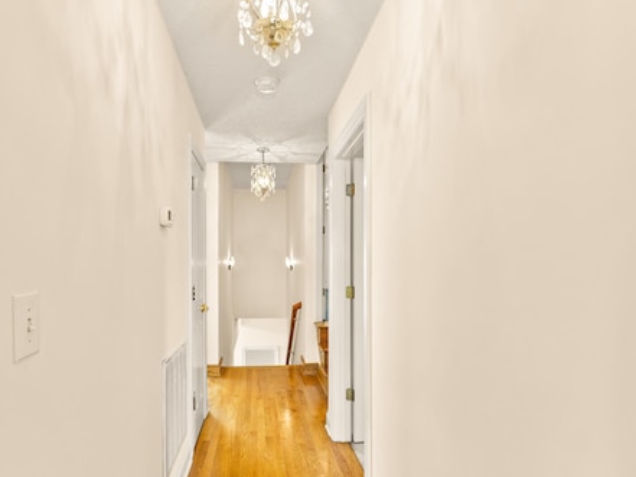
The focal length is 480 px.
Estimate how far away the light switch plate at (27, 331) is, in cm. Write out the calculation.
Opposite edges: (25, 293), (26, 358)
True size ~ 12.5 cm
Apparent size = sqrt((26 - 25)**2 + (358 - 293)**2) = 65 px
Distance = focal length * true size / apparent size = 480 * 12.5 / 65 = 92.3 cm
